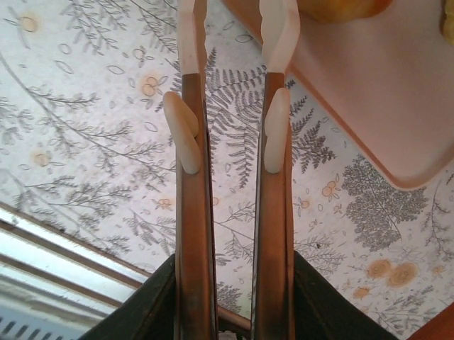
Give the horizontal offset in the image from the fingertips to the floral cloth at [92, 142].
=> Left: 10.1 centimetres
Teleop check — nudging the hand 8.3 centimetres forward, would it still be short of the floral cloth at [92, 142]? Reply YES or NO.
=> YES
